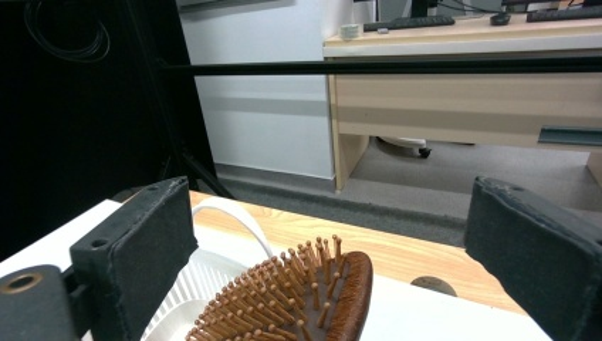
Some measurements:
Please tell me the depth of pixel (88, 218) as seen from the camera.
0.51 m
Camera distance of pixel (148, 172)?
1.54 m
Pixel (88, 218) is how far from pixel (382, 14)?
1.96 m
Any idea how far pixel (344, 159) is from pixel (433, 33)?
0.70 m
